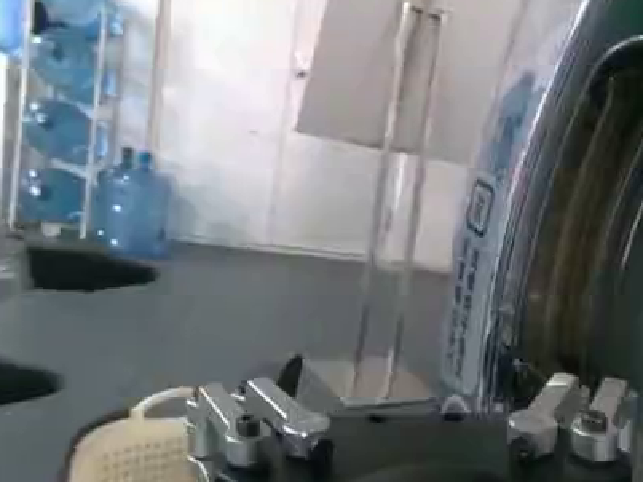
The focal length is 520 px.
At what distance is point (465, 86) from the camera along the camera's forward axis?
5.279 feet

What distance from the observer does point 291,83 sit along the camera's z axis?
3.375m

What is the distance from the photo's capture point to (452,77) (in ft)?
5.149

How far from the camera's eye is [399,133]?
5.111ft

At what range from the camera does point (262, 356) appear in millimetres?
1662

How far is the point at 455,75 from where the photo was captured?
1.572m

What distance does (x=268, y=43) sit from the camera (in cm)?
332.8

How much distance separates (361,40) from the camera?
4.569 feet

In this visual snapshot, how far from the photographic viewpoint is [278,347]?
5.752 feet
